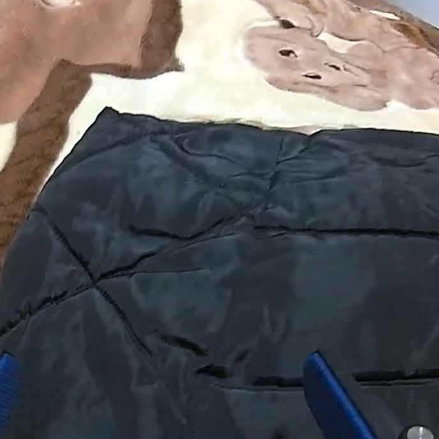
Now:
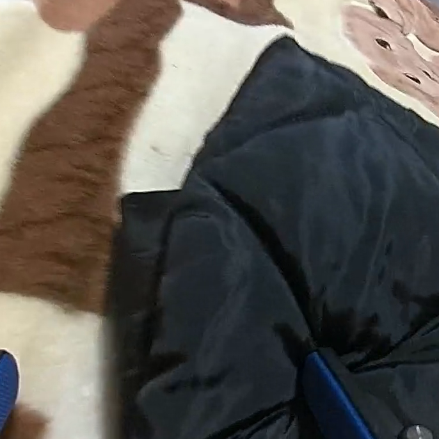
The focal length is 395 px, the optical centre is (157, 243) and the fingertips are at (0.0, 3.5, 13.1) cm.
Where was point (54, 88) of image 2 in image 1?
out of view
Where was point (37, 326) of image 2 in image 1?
out of view
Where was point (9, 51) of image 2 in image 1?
out of view
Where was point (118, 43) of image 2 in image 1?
[37, 125]
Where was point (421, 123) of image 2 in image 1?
[213, 127]
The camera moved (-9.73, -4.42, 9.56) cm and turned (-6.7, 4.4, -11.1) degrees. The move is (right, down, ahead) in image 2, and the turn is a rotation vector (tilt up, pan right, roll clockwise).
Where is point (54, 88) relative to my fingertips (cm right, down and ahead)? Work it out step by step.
In image 1: out of view, so can't triangulate
Depth ≈ 23.7 cm
Right of the camera ≈ -6.7 cm
Down from the camera ≈ -10.1 cm
Offset = (right, down, depth) - fingertips = (-6.7, -10.1, 23.7) - (0.0, 3.5, 13.1) = (-6.7, -13.6, 10.6) cm
Between the fingers? no
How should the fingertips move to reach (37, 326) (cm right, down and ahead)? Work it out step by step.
In image 1: out of view, so can't triangulate
Depth ≈ 15.1 cm
Right of the camera ≈ -4.8 cm
Down from the camera ≈ 3.3 cm
Offset = (right, down, depth) - fingertips = (-4.8, 3.3, 15.1) - (0.0, 3.5, 13.1) = (-4.8, -0.2, 2.0) cm
Between the fingers? no
